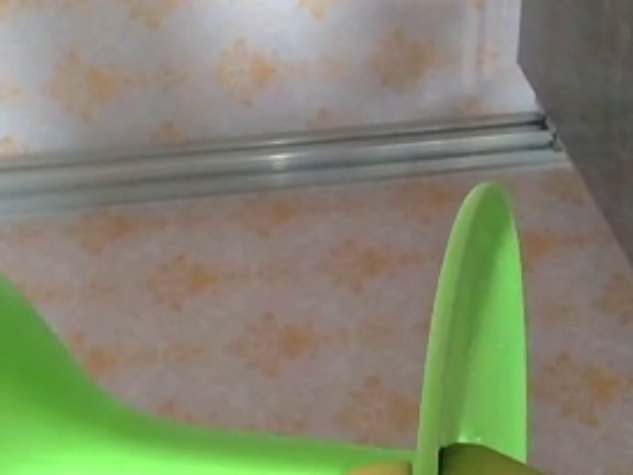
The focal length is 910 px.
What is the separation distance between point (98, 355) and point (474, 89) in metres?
0.36

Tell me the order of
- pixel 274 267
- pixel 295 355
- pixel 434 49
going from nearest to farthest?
pixel 295 355
pixel 274 267
pixel 434 49

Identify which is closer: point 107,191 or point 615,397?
point 615,397

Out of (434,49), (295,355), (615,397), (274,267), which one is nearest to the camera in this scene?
(615,397)

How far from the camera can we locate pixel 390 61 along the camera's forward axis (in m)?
0.72

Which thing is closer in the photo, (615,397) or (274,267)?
(615,397)

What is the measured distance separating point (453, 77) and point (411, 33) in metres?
0.05

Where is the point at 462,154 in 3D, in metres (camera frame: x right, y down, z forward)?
(0.121, -0.069, 0.743)

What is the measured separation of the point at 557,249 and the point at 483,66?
16.8cm

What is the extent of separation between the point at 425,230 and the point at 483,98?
13.5 centimetres

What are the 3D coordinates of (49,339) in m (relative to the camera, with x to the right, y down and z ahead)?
(-0.039, 0.015, 0.142)

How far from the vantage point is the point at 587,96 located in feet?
1.84

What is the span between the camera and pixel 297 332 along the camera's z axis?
617 mm

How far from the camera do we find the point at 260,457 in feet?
0.40

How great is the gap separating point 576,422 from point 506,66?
31.5cm

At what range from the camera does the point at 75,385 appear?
13.3 cm

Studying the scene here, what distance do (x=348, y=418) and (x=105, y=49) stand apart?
33.8cm

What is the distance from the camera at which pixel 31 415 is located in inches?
4.96

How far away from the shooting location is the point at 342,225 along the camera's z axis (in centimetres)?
70.3

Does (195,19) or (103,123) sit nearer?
(195,19)

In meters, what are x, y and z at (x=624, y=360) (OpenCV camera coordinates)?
(0.197, 0.079, 0.571)

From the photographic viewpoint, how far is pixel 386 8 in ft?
2.27

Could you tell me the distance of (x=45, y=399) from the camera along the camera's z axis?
0.13 metres
